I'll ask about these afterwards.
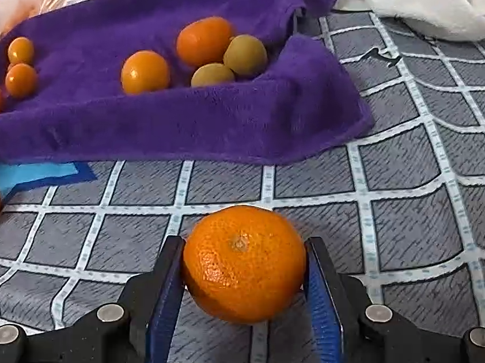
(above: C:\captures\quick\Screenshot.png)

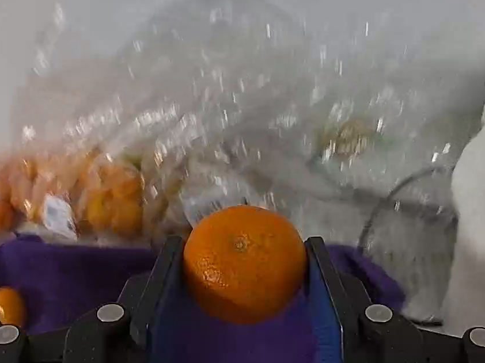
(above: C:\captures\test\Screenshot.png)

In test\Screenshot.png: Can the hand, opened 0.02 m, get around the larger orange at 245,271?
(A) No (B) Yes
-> A
